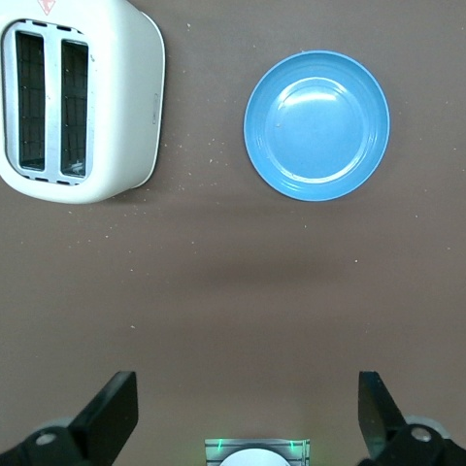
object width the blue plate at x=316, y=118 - 20 cm
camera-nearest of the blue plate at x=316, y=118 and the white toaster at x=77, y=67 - The white toaster
